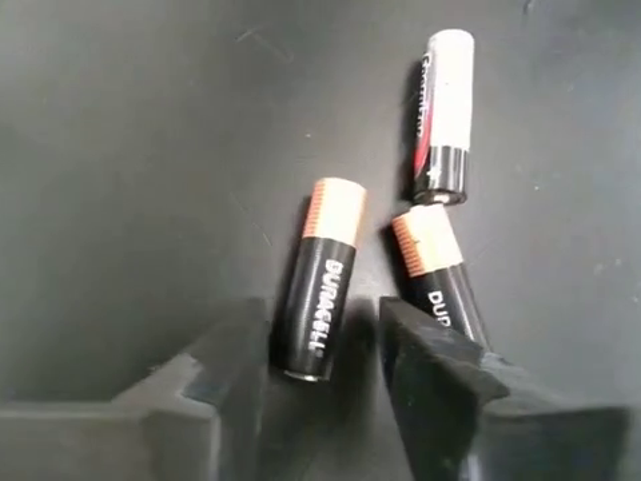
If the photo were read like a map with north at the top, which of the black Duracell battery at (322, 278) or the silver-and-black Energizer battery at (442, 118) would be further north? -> the silver-and-black Energizer battery
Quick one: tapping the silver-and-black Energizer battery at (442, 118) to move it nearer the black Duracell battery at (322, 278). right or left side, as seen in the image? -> right
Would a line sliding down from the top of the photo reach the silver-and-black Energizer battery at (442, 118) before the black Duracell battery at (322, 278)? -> yes
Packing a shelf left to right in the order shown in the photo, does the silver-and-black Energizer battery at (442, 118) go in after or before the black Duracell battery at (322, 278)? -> after
